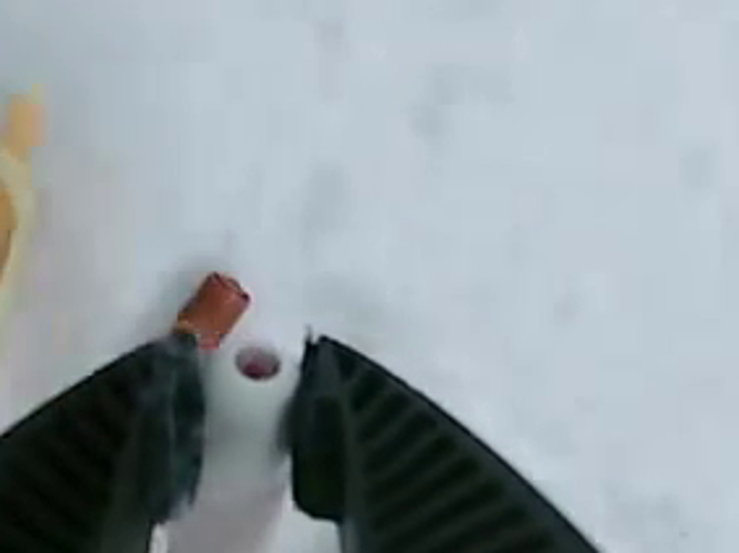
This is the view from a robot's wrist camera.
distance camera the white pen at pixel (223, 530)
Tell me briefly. 0.140 m, roughly.
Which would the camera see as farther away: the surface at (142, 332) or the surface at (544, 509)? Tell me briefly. It would be the surface at (142, 332).
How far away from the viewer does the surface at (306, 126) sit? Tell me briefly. 0.215 m or so.
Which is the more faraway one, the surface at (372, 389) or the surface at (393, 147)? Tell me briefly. My answer is the surface at (393, 147).
